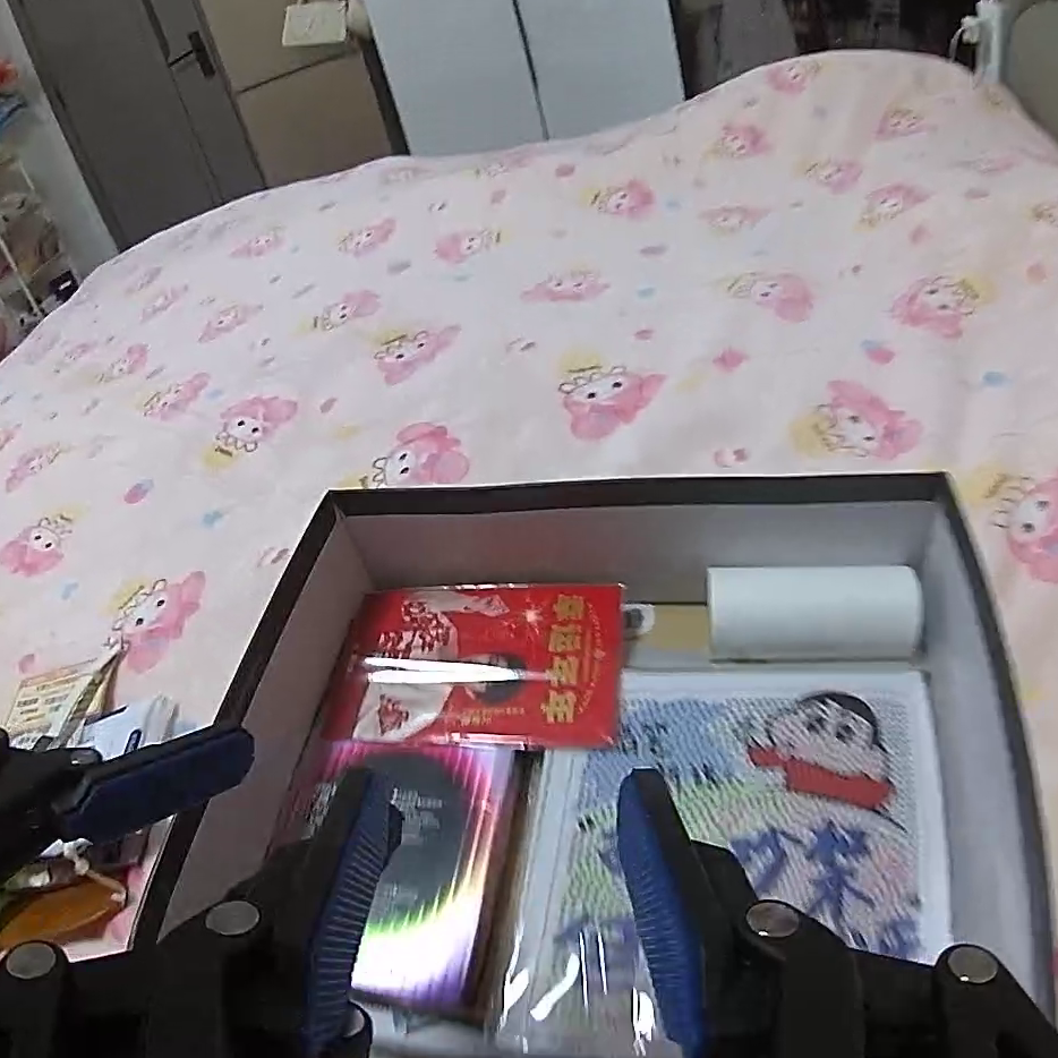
Measured horizontally, which is nearer the right border of the photo: the paper roll or the red packet at x=512, y=666?
Answer:
The paper roll
If I'm facing the camera, should I look to my left or right of the red packet at x=512, y=666 to find the paper roll?
Answer:
Left
